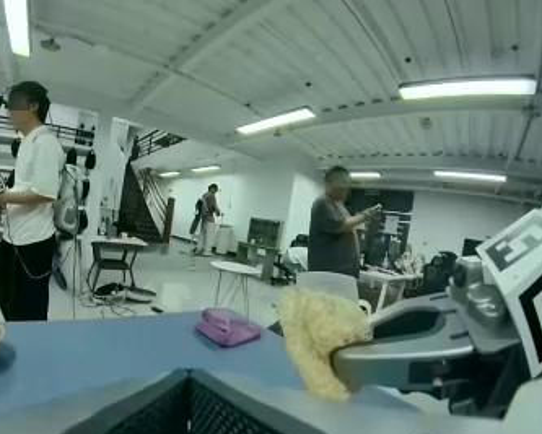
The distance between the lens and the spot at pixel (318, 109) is 356 centimeters.
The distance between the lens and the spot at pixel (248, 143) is 484 centimeters.
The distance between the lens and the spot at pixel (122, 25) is 179 centimeters.
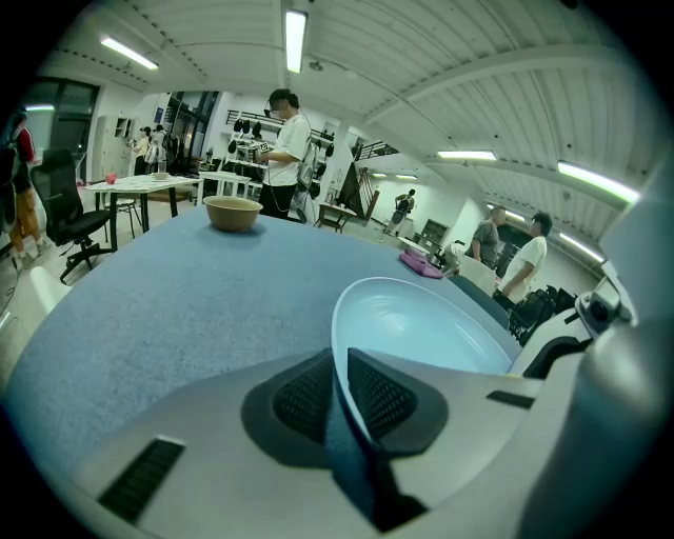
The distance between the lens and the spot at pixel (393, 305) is 21 centimeters.
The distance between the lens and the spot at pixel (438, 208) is 385 centimeters.
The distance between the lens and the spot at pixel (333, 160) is 289 centimeters.
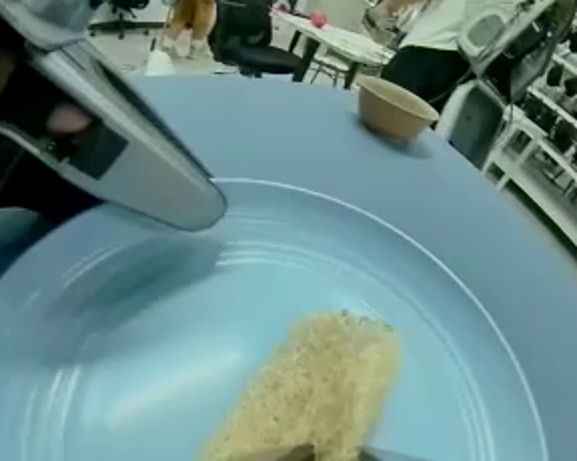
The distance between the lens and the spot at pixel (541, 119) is 236 centimeters.
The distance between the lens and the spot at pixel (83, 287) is 12 centimeters.
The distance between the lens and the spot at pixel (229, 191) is 17 centimeters.
